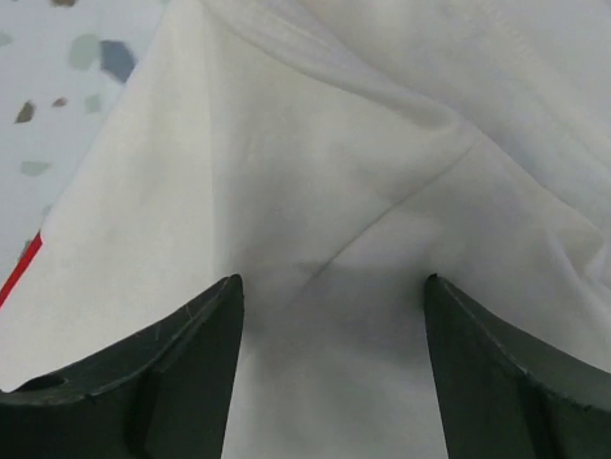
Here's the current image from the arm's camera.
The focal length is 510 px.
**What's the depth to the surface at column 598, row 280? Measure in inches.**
Around 5.4 inches

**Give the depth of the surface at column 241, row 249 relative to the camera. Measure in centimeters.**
Around 16.5 centimeters

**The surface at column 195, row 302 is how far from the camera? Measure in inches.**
Around 4.6 inches

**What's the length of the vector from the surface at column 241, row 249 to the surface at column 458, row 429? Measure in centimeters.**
Around 8.7 centimeters

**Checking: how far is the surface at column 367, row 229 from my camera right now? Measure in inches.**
Around 6.0 inches

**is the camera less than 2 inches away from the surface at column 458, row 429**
No

